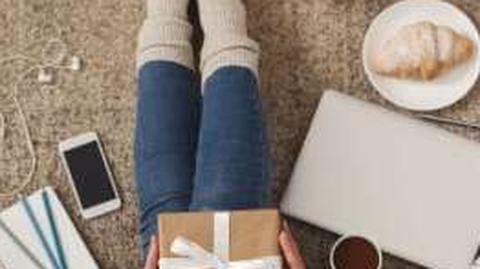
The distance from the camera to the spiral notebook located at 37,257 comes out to 2.0 m.
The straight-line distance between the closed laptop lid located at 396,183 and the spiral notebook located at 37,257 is 0.6 m.
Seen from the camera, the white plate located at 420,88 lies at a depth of 2.0 m.
